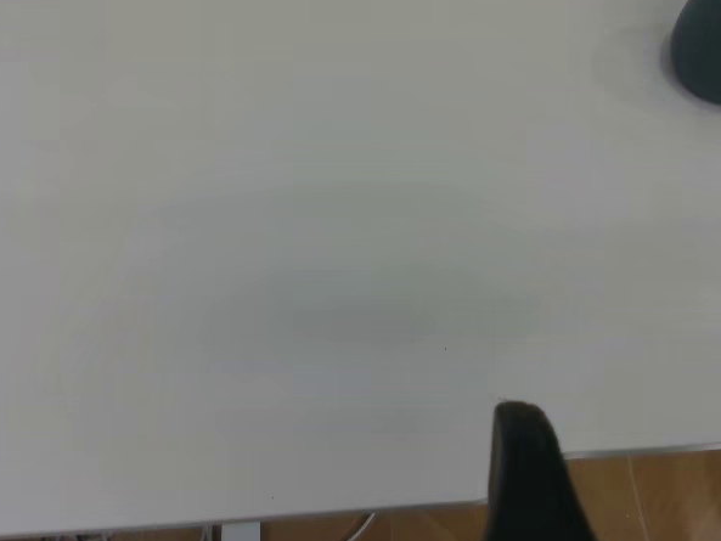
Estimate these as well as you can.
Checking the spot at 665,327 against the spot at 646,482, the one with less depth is the spot at 665,327.
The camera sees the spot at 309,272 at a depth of 19.9 in.
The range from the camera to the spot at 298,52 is 23.2 in.
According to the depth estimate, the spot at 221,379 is 18.6 in from the camera.
